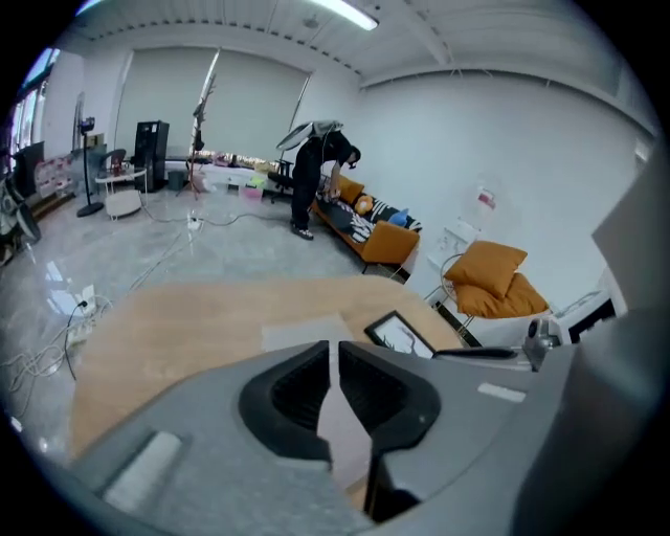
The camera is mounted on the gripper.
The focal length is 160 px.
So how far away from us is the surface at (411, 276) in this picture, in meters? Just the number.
1.47

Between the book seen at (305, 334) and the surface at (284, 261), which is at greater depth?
surface at (284, 261)

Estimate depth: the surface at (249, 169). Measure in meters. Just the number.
2.66

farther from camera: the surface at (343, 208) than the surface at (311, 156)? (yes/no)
Yes.

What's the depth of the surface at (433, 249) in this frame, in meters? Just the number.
1.28

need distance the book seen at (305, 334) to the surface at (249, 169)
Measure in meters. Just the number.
3.54

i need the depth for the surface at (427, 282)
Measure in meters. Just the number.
1.33

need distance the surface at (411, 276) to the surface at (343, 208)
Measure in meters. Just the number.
1.20

